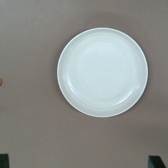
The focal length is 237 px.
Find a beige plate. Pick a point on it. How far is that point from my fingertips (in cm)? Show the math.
Where the fingertips would meet: pixel (80, 161), depth: about 16.4 cm
Beige plate: pixel (102, 71), depth: about 53.8 cm
Forward = object depth - fingertip depth = 53.8 - 16.4 = 37.4 cm
Right of the fingertips: about 2.6 cm
Down from the fingertips: about -6.7 cm
Distance = sqrt(forward^2 + right^2 + down^2) = sqrt(37.4^2 + 2.6^2 + (-6.7)^2) = 38.1 cm
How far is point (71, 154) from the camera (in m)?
0.575
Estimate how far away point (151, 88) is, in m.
0.544
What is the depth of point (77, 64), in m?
0.536
